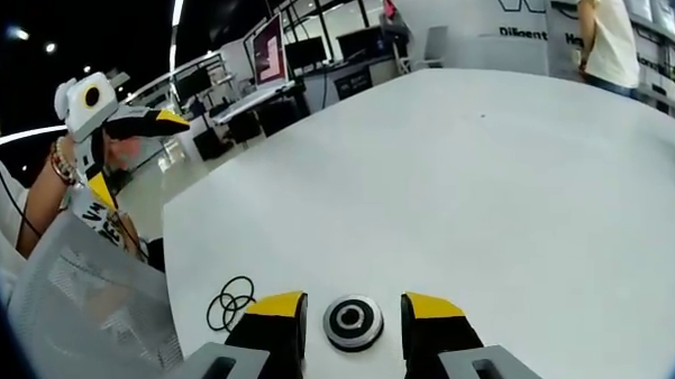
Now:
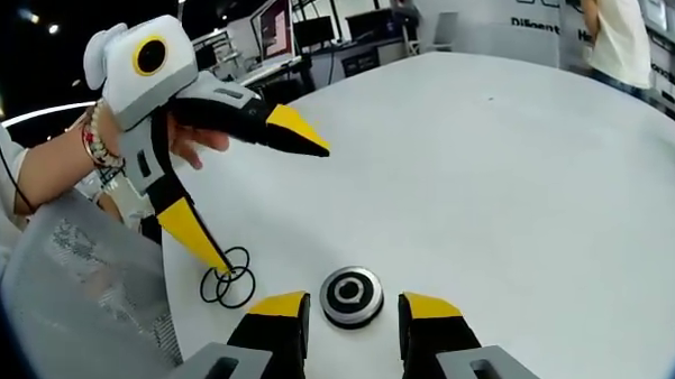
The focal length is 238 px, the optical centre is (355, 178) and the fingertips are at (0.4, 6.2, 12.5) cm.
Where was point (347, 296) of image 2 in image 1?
[349, 322]
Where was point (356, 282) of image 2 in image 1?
[357, 308]
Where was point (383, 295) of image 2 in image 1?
[383, 318]
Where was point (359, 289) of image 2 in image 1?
[360, 316]
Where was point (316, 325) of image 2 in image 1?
[319, 349]
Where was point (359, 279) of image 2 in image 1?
[360, 306]
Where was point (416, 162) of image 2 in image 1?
[411, 184]
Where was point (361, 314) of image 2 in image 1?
[363, 338]
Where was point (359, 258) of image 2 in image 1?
[358, 285]
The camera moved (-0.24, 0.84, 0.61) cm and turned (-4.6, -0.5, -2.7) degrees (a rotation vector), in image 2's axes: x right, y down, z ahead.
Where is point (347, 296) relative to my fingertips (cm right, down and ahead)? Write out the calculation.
In image 1: (349, 322)
Lens distortion: too large to triangulate
Depth by eye: about 13.8 cm
Right of the camera: about -0.5 cm
Down from the camera: about 7.5 cm
Offset = (right, down, depth) - fingertips = (-0.5, 7.5, 13.8) - (0.4, 6.2, 12.5) = (-0.9, 1.3, 1.3) cm
Would closing now pinch that exact spot? maybe
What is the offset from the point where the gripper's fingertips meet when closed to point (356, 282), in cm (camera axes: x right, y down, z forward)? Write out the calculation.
In image 1: (357, 308)
Lens distortion: too large to triangulate
Depth by eye: about 14.5 cm
Right of the camera: about 0.1 cm
Down from the camera: about 6.7 cm
Offset = (right, down, depth) - fingertips = (0.1, 6.7, 14.5) - (0.4, 6.2, 12.5) = (-0.3, 0.5, 2.0) cm
Would closing now pinch that exact spot? no
